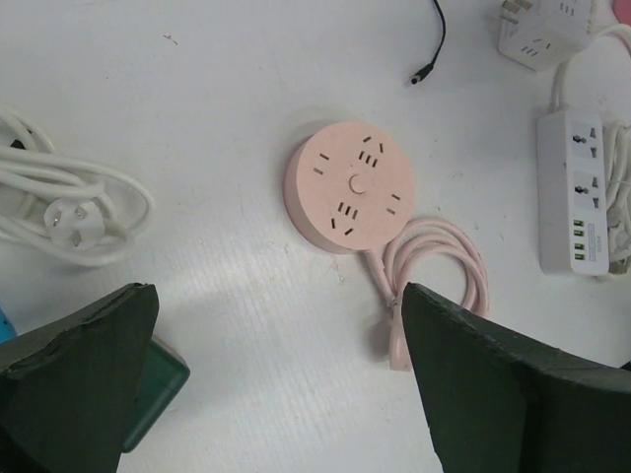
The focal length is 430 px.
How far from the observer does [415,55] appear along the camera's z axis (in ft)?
1.33

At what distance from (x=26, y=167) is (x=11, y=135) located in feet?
0.18

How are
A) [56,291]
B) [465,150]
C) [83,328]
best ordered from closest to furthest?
1. [83,328]
2. [56,291]
3. [465,150]

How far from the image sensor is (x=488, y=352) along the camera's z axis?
0.09 meters

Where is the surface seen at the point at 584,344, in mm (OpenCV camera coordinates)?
(262, 106, 436)

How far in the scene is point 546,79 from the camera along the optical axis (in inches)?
18.18

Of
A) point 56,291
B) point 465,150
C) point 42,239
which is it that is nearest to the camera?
point 42,239

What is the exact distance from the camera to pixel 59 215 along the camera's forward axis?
240mm

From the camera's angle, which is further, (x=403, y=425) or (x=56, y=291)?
(x=403, y=425)

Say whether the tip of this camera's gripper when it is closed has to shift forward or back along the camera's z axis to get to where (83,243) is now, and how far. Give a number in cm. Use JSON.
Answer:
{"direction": "forward", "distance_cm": 9.9}

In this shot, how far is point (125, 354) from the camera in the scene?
118 mm

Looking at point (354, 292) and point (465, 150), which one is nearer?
point (354, 292)

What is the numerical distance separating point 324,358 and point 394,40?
29.0 centimetres

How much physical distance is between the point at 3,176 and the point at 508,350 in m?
0.25

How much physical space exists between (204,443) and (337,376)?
0.11 meters

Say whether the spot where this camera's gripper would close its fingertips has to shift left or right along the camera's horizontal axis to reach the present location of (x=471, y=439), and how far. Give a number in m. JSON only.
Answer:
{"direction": "right", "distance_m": 0.048}

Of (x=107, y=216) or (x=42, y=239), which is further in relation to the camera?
(x=107, y=216)

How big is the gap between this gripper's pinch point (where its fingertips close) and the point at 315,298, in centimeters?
19.4

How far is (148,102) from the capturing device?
310 mm

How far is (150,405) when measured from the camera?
0.762ft

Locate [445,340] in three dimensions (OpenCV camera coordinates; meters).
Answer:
(0.033, 0.026, 0.111)

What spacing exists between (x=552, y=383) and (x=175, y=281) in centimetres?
27.1

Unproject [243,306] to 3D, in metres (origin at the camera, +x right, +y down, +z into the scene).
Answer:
(-0.055, 0.053, 0.318)

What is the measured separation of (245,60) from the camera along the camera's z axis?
1.126 ft

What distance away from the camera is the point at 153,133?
0.31 metres

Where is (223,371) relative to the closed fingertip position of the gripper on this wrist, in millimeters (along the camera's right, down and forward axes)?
(-54, 79, 158)

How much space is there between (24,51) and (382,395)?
372mm
